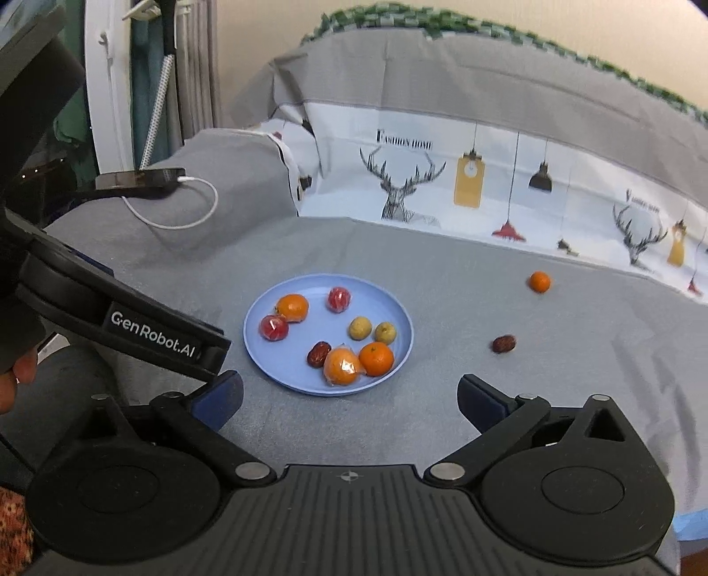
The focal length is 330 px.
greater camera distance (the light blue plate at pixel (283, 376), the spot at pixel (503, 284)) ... The spot at pixel (503, 284)
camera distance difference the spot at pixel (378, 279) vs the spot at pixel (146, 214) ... 172mm
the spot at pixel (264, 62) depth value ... 829mm
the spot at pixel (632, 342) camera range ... 394mm
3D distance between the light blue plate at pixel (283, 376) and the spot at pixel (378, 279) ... 225mm
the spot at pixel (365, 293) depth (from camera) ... 448mm
